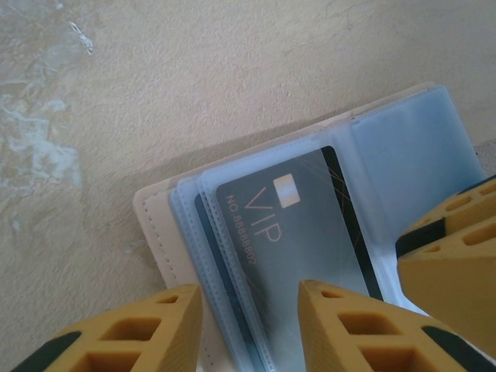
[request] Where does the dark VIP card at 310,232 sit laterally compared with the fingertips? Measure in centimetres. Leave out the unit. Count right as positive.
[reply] 2
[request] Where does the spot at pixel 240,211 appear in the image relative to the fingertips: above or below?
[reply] Above.
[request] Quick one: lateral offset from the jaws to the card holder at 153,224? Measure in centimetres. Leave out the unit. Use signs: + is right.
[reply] -3
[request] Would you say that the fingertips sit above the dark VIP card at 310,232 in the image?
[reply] No.
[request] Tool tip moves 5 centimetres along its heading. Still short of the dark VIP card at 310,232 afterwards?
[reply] No.
